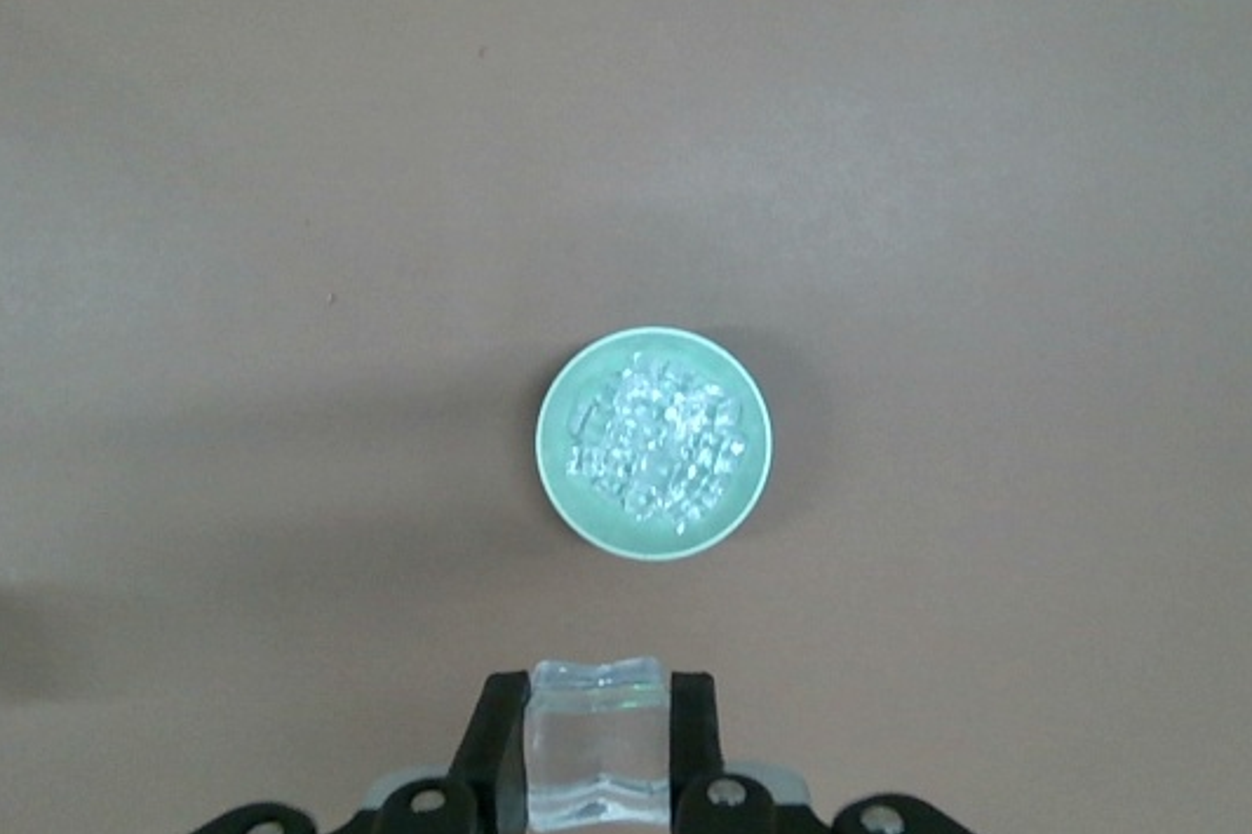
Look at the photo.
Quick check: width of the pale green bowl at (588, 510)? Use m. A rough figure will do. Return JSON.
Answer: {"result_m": 0.14}
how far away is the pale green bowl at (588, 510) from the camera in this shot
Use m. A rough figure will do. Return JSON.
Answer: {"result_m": 0.54}
